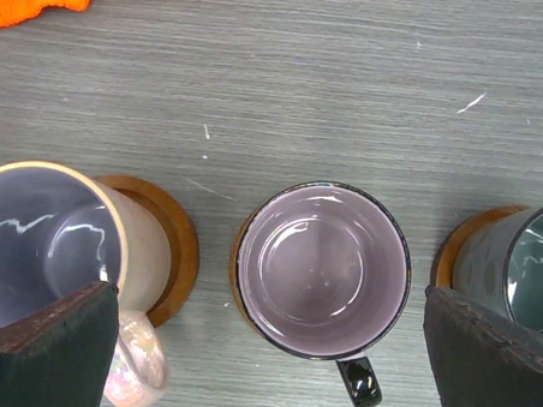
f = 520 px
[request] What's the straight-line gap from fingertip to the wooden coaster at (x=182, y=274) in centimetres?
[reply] Approximately 19.9cm
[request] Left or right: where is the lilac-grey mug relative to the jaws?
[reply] Right
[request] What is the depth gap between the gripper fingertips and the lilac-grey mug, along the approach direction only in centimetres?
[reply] Approximately 12.5cm
